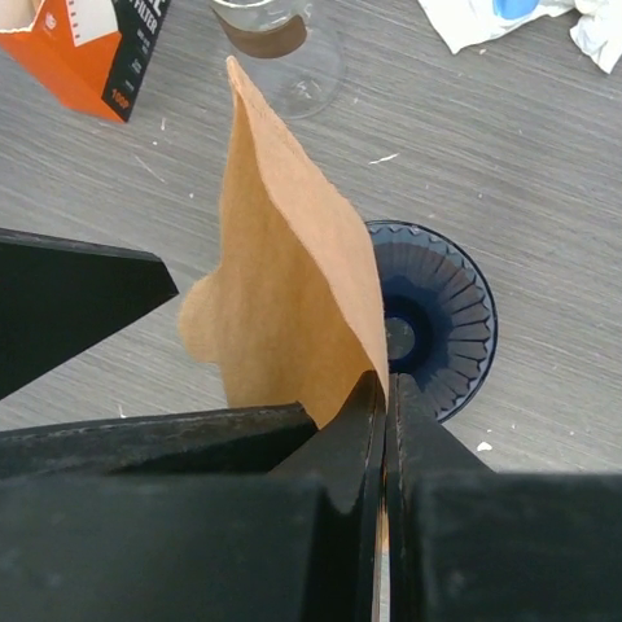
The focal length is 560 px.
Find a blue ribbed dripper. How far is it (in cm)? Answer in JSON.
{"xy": [443, 324], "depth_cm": 28.5}
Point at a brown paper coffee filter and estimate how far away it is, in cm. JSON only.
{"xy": [288, 292], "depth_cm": 13.9}
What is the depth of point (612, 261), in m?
0.441
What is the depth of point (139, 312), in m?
0.154
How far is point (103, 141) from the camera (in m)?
0.464
